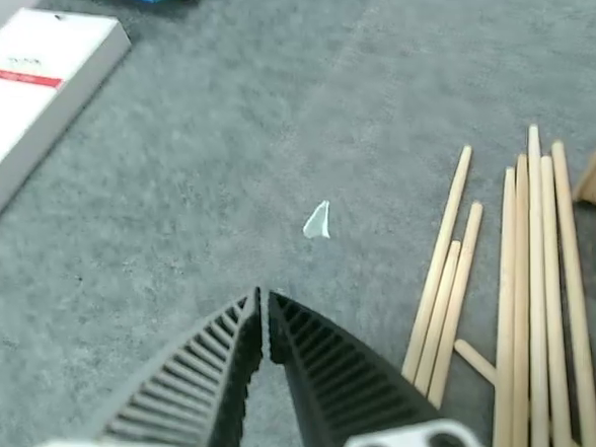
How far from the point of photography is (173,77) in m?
0.318

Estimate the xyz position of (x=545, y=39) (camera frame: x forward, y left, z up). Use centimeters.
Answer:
(28.1, -15.1, 11.3)

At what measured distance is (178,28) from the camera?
1.143ft

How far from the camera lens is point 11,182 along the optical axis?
0.277 metres

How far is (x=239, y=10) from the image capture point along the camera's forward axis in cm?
34.9

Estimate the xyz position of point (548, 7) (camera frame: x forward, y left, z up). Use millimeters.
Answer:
(296, -162, 139)

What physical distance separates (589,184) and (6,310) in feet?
0.951

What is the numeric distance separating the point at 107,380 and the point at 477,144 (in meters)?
0.219

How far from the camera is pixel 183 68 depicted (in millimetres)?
322

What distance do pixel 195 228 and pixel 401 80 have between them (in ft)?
0.504

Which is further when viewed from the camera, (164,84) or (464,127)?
(164,84)

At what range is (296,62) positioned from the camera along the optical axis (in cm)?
30.6

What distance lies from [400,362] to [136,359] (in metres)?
0.120

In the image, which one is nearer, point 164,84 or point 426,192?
point 426,192

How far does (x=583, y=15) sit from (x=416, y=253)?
202 millimetres

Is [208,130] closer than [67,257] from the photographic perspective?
No

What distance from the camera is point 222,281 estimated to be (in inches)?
8.93

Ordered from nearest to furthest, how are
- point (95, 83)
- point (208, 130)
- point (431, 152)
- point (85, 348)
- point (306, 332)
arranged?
point (306, 332), point (85, 348), point (431, 152), point (208, 130), point (95, 83)

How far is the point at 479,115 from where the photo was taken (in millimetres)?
257

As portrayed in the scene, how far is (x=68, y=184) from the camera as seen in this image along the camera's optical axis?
27.8 cm

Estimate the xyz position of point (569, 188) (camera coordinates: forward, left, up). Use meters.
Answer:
(0.221, -0.130, 0.017)

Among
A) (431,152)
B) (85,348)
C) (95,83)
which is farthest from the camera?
(95,83)

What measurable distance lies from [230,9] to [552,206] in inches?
10.53
